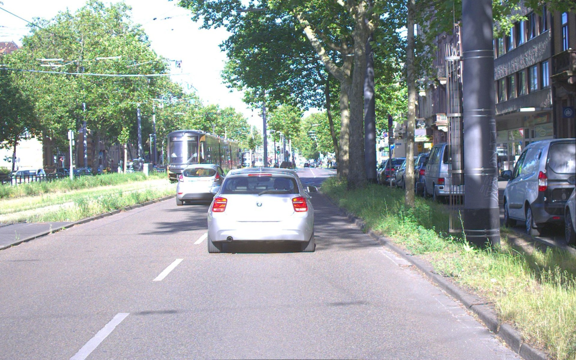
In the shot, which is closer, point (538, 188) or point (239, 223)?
point (239, 223)

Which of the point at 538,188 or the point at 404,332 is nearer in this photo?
the point at 404,332

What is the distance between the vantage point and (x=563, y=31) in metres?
49.1

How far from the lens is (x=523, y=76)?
58254mm

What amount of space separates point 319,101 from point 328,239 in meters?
50.3

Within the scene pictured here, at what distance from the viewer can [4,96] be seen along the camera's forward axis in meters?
75.8

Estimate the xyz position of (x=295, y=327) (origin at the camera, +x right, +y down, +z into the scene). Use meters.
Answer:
(0.09, 1.42, 9.73)

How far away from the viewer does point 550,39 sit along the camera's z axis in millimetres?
51090

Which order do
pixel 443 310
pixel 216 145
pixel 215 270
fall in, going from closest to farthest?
pixel 443 310
pixel 215 270
pixel 216 145

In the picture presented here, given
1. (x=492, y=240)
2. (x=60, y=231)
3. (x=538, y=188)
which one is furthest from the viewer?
(x=60, y=231)

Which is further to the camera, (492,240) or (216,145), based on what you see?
(216,145)

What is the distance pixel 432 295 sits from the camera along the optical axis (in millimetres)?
11612

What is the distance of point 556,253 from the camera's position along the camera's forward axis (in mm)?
14320

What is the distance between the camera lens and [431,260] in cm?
1479

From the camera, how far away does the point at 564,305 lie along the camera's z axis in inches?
346

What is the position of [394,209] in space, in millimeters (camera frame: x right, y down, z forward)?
(2613, 796, 24873)

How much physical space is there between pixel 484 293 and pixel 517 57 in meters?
50.6

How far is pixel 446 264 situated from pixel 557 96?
37.9 metres

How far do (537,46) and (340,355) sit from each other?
48.6m

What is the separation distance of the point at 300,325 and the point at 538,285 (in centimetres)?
317

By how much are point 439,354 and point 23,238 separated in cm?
1319

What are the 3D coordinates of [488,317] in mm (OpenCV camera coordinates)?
(1881, 1301, 9562)

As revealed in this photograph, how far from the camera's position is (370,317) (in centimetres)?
1014
